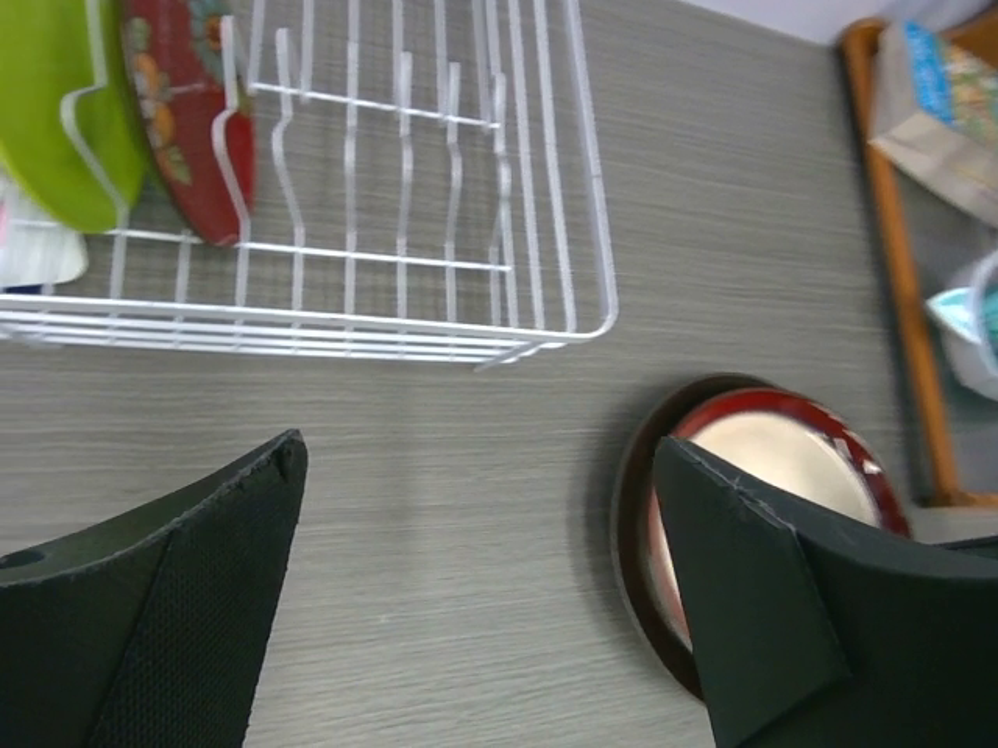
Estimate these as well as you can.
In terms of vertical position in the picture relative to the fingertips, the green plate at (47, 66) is further up.
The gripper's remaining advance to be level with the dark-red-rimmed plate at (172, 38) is 231 mm.
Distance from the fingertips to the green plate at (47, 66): 286 mm.
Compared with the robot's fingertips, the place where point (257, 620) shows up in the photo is lower.
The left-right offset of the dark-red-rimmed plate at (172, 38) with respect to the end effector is 152 mm to the left.
